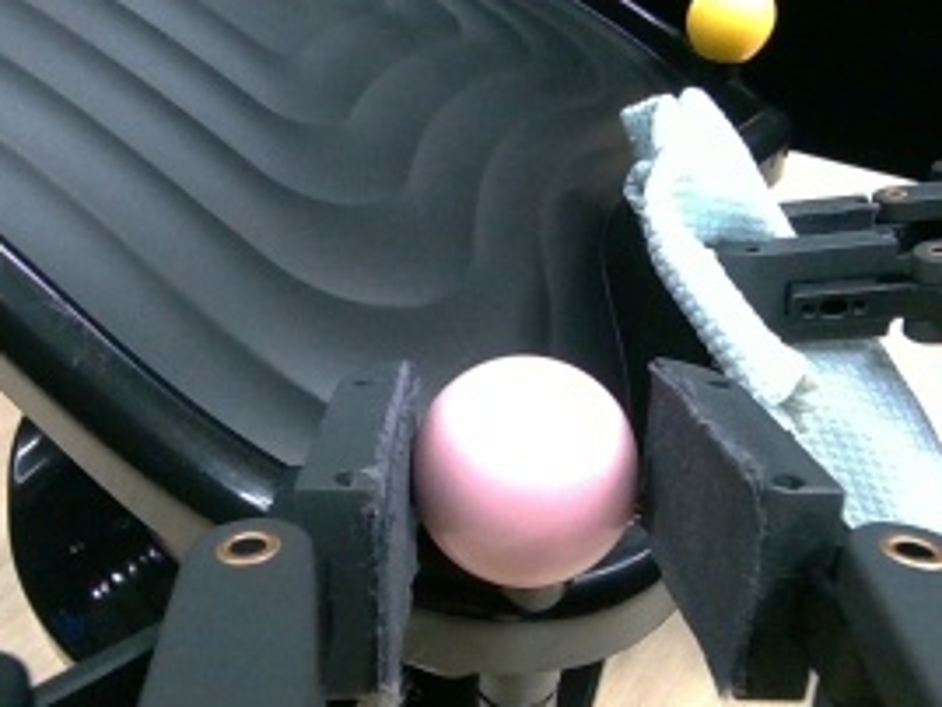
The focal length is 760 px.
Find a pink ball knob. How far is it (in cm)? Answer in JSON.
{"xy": [527, 467], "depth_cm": 9.2}
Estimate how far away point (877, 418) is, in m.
0.17
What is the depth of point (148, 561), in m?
0.23
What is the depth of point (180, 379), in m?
0.12
